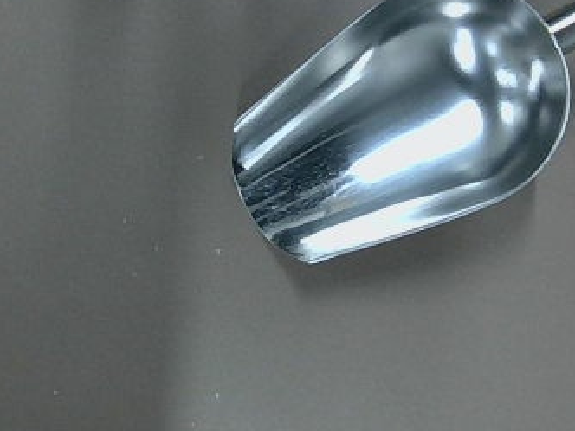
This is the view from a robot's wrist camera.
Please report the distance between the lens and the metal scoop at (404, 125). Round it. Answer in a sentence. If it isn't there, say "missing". The metal scoop at (404, 125) sits about 13 inches away.
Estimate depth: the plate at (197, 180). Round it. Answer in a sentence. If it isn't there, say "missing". missing
